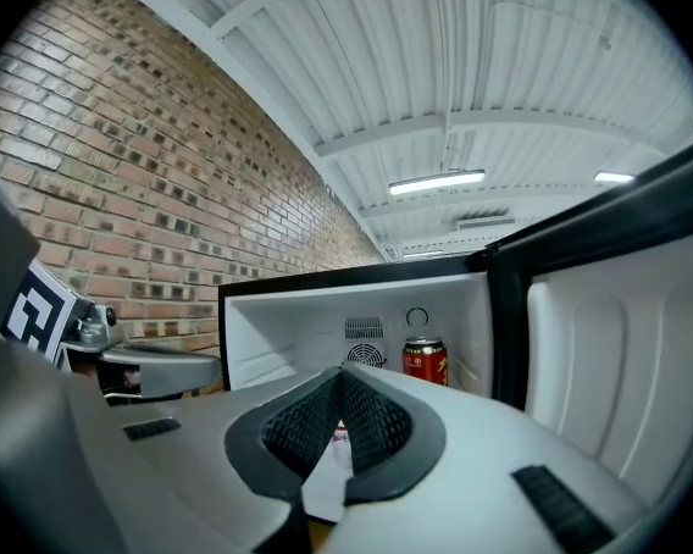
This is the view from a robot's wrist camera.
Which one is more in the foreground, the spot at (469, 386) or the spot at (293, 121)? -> The spot at (469, 386) is closer to the camera.
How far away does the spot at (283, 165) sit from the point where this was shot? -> I'd estimate 1092 mm.
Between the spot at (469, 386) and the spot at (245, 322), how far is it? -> ~363 mm
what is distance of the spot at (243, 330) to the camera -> Somewhere near 298 mm.
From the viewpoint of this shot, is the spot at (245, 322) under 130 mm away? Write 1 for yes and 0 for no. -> 0
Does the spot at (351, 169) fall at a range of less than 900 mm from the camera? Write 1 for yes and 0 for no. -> 0
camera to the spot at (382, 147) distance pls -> I'd estimate 1702 mm.
